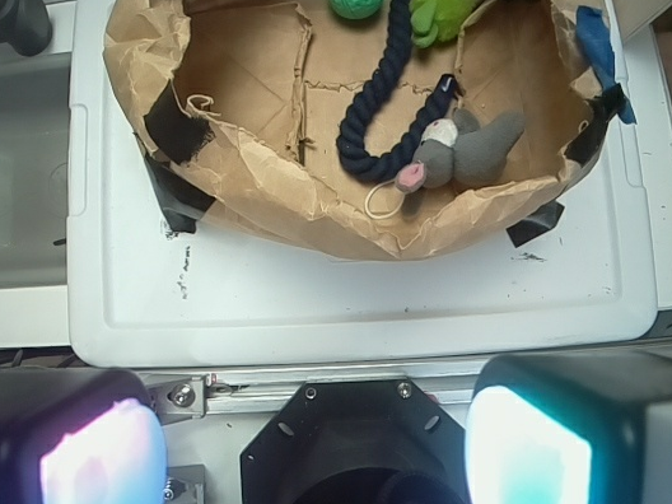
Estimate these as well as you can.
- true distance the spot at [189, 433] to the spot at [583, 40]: 0.32 metres
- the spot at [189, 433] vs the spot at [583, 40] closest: the spot at [583, 40]
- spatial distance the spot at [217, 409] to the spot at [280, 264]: 0.11 metres
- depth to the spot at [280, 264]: 0.29 metres
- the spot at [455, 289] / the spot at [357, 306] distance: 0.07 metres
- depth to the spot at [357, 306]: 0.28 metres
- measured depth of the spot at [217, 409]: 0.28 metres
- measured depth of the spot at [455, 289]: 0.29 metres
